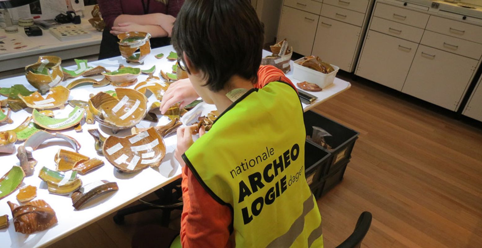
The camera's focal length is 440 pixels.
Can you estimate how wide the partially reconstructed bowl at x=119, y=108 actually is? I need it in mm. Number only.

213

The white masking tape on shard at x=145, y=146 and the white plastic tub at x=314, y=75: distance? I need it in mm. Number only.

938

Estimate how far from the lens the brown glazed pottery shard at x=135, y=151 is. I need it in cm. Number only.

149

